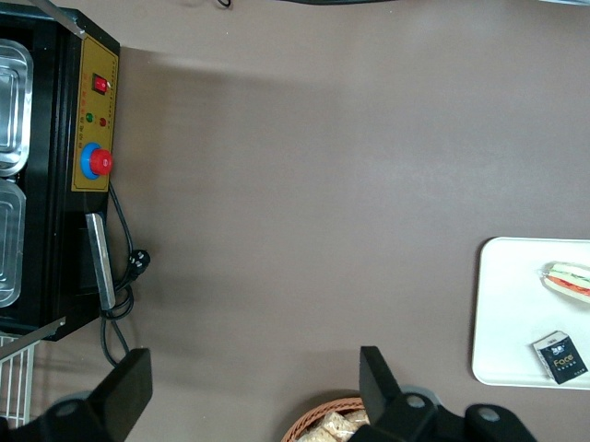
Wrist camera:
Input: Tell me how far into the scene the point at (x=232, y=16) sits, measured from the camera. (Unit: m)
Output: 0.573 m.
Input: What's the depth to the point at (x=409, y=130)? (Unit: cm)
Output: 57.7 cm.
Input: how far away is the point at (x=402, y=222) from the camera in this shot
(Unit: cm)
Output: 58.8 cm.
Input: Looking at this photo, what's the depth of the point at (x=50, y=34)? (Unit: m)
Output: 0.439 m.
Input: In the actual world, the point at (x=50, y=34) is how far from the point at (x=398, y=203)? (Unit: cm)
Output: 53.2 cm.
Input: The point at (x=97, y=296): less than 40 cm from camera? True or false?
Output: False.
